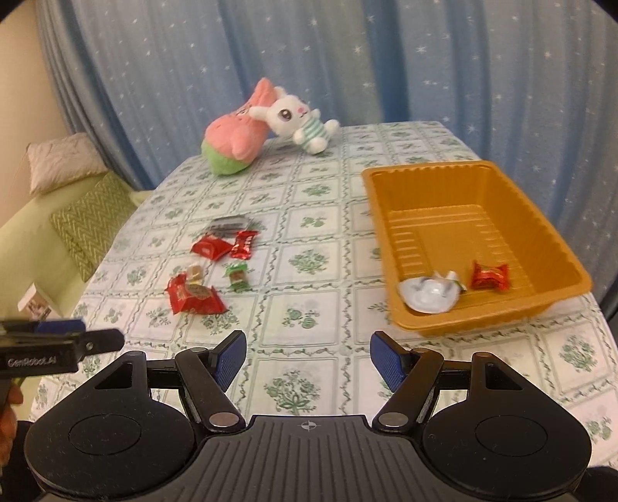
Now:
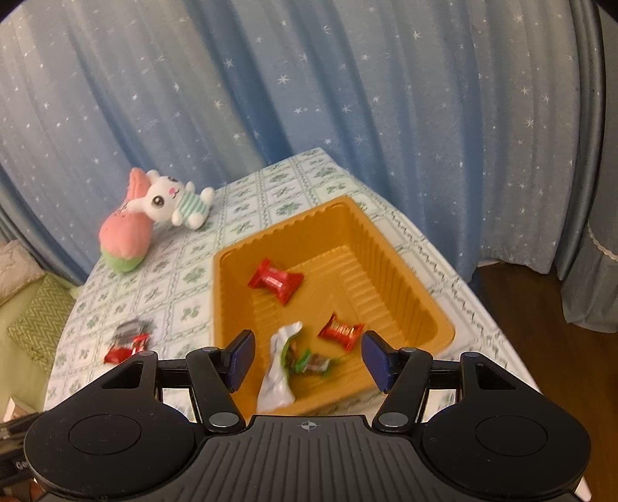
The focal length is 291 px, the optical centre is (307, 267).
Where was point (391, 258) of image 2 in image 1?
[540, 218]
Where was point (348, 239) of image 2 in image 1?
[484, 199]
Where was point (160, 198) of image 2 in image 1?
[289, 112]
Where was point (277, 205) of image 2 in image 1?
[405, 155]
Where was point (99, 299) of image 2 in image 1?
[184, 195]
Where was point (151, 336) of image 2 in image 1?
[258, 235]
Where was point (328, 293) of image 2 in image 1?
[467, 237]
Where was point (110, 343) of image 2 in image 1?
[198, 234]
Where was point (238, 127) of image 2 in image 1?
[371, 77]
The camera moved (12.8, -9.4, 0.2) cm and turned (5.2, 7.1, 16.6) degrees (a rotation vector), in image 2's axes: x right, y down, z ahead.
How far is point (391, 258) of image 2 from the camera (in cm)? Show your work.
In image 1: (540, 218)
Lens distortion: too large to triangulate
Depth ≈ 29.0 cm
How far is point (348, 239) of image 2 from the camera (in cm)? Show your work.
In image 1: (484, 199)
Lens distortion: too large to triangulate
Depth ≈ 41.4 cm
